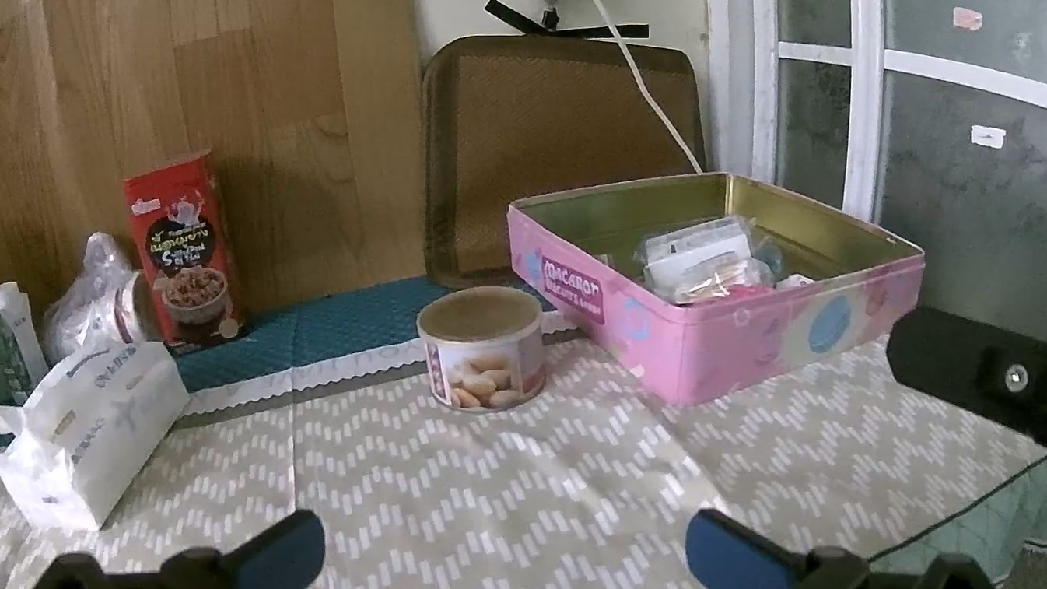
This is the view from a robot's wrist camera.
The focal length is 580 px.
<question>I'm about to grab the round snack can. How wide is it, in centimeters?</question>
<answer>Approx. 7.4 centimeters</answer>
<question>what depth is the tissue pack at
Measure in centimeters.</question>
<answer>Approx. 29.2 centimeters</answer>
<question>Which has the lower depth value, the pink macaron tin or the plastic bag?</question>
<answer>The pink macaron tin</answer>
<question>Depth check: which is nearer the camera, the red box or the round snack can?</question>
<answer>The round snack can</answer>
